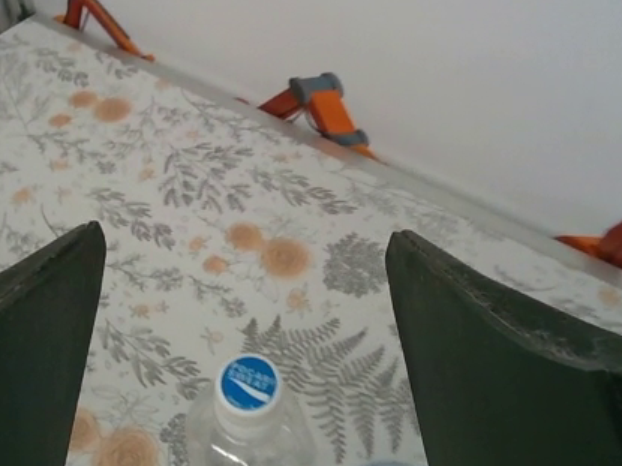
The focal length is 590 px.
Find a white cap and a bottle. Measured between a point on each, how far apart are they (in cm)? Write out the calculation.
White cap: pixel (246, 381), depth ≈ 25.6 cm
Bottle: pixel (251, 445), depth ≈ 26.6 cm
Offset in the image plane ≈ 3.3 cm
Depth offset = 26.6 - 25.6 = 1.0 cm
Straight-line distance = √(offset in the image plane² + depth offset²) = √(3.3² + 1.0²) = 3.4 cm
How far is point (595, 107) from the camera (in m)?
0.43
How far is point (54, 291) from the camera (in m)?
0.11
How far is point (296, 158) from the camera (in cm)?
58.0
